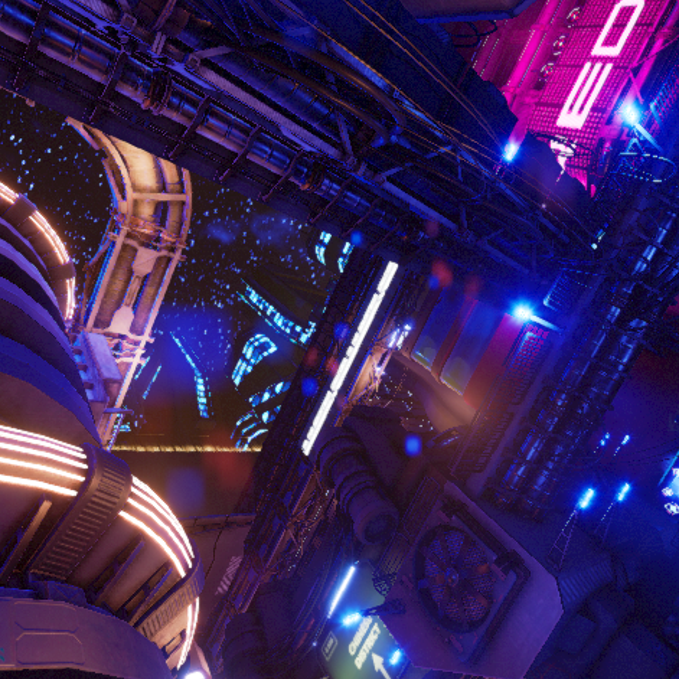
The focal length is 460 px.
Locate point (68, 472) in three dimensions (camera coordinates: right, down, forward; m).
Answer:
(-2.88, 1.42, 5.32)

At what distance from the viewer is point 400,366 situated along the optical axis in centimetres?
6464

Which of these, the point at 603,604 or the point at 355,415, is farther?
the point at 355,415

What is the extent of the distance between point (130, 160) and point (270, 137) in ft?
23.6

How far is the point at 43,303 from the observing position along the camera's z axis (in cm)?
1268

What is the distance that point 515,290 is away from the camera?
2389cm

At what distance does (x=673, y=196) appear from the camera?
1627 centimetres

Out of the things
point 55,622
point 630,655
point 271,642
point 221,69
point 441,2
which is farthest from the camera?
point 271,642

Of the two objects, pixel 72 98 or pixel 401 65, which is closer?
pixel 72 98

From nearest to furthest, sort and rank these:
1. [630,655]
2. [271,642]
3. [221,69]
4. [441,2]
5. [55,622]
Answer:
[55,622]
[441,2]
[221,69]
[630,655]
[271,642]

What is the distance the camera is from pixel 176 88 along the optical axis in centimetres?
1194

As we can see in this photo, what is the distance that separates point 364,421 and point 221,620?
49225 millimetres

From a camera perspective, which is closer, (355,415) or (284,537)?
(355,415)

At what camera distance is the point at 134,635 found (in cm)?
518

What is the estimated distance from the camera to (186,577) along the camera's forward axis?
683 cm

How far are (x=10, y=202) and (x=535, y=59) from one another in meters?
37.1

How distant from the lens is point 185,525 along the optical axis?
11.8m

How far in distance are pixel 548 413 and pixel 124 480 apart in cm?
1708

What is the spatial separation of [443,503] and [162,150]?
52.9 ft

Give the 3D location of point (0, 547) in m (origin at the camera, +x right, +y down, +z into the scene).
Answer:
(-3.30, 2.03, 4.94)

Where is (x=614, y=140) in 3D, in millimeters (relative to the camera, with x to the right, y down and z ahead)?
(17290, -12458, 26993)

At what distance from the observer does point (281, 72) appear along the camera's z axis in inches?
335

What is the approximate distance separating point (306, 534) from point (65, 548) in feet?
205
